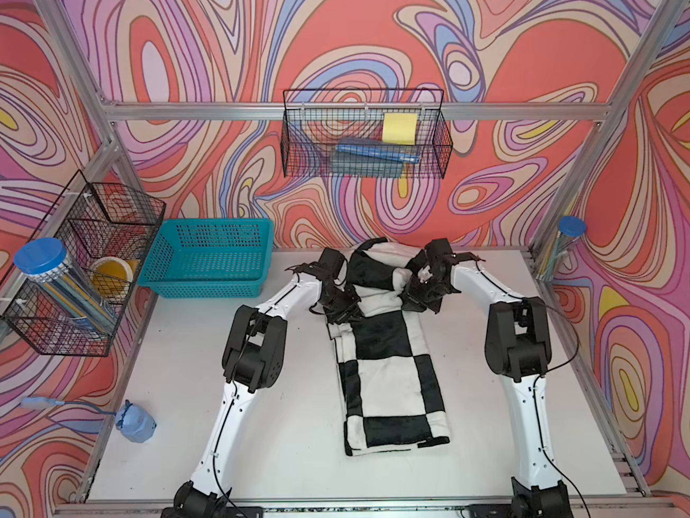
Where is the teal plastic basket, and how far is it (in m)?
(197, 258), 1.209 m
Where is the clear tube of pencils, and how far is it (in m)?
(570, 229), 1.054 m
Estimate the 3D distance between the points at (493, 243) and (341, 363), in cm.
67.8
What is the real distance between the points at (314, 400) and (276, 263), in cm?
51.4
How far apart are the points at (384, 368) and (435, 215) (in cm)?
50.2
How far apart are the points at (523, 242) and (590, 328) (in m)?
0.361
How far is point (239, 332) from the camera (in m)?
0.675
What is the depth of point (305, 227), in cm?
118.9
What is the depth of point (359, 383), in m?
0.916
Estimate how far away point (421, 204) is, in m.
1.147
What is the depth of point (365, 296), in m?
1.067
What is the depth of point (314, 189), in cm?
110.9
